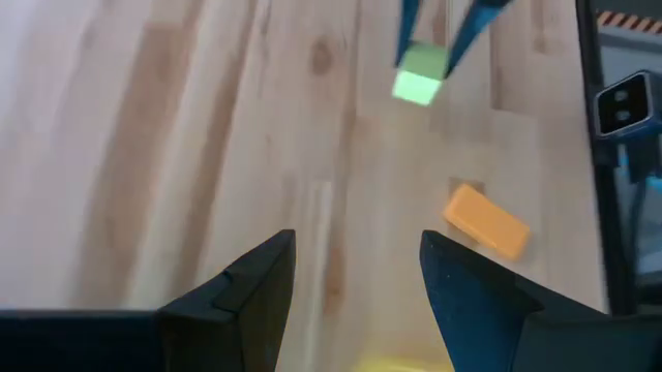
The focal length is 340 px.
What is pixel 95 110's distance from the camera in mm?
260

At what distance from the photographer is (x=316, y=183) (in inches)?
10.44

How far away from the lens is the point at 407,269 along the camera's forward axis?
0.256 m

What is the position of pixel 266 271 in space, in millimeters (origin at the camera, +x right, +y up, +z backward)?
(-15, -18, -75)

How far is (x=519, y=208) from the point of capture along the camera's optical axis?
0.280 metres

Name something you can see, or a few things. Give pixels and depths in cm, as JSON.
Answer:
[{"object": "orange bar", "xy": [486, 219], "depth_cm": 25.9}, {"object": "cube", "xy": [420, 87], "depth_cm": 24.4}]

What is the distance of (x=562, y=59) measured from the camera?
1.073 feet

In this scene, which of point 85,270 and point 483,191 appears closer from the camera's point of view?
point 85,270

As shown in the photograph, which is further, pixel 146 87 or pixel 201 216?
pixel 146 87

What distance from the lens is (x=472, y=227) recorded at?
257mm

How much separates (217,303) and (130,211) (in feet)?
0.731

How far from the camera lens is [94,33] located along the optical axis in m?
0.277

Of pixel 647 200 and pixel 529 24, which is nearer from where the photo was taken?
pixel 647 200

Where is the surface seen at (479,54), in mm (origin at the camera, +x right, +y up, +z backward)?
(139, 128, -316)

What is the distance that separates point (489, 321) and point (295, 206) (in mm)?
199

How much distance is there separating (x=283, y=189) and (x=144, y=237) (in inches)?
4.17

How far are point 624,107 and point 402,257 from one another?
0.741 ft

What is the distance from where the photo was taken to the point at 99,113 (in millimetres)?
260
